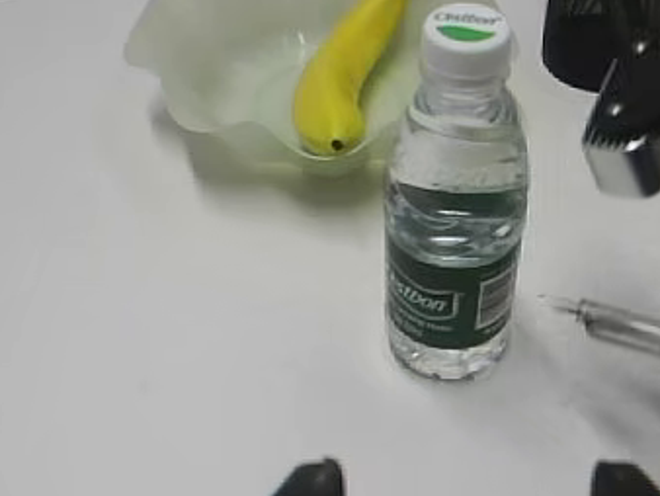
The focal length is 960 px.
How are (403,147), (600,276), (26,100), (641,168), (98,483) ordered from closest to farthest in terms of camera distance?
(641,168), (403,147), (98,483), (600,276), (26,100)

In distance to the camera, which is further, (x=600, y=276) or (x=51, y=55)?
(x=51, y=55)

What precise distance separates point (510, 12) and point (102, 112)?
273mm

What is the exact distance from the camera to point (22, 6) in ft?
2.202

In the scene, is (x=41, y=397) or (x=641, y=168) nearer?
(x=641, y=168)

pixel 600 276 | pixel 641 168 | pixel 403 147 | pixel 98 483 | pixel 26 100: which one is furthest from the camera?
pixel 26 100

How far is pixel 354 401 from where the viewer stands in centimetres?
42.8

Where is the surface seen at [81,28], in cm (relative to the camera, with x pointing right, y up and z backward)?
(-15.9, 14.2, -65.2)

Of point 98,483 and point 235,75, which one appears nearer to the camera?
point 98,483

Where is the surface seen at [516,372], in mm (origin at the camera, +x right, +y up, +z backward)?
(86, -57, -434)

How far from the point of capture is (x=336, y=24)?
621 millimetres

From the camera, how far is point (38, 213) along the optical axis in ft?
1.726

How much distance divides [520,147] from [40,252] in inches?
10.37

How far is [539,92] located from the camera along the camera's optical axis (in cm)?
58.4

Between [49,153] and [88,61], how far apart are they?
90mm

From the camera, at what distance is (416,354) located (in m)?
0.423

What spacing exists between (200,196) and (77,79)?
0.452 ft

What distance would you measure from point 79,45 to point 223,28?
0.101 meters

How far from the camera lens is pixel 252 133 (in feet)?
1.631

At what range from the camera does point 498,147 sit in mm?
352

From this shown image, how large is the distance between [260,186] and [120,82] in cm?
13.2

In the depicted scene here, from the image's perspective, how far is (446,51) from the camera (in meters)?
0.326

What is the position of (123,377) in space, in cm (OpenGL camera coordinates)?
(-9.2, -5.9, -44.6)
